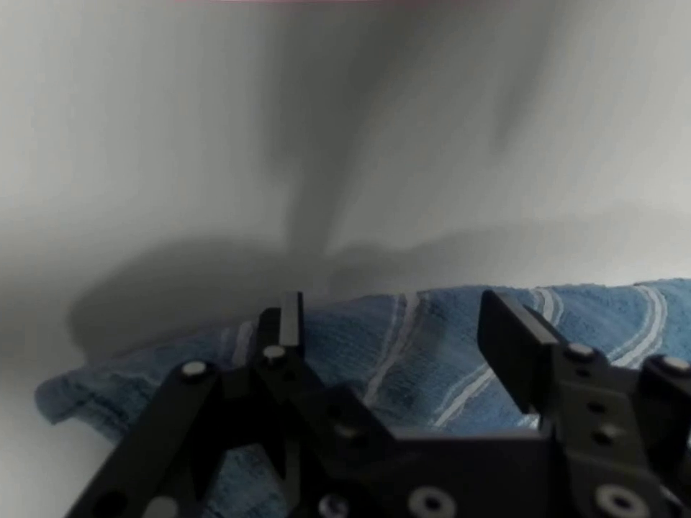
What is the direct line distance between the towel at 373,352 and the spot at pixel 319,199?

I get 5.9 cm.

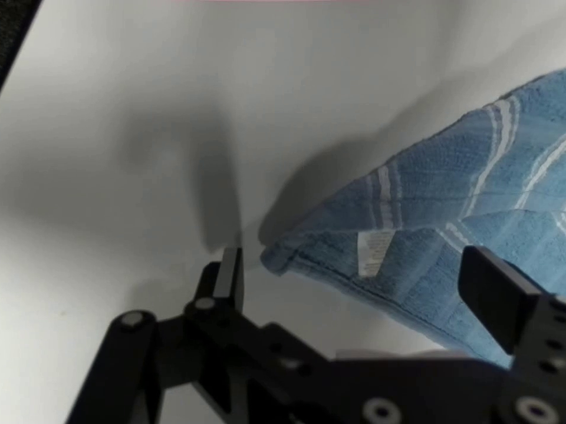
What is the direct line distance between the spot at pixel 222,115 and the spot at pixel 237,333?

I get 7.6 cm.

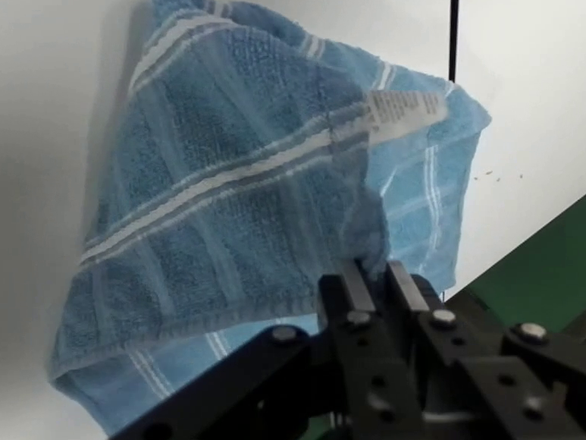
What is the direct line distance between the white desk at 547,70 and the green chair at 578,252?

I get 74.7 cm.

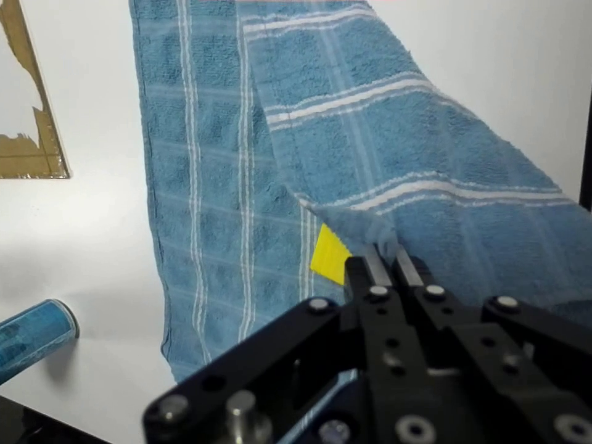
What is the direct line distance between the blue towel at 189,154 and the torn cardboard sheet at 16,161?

I get 26.6 cm.

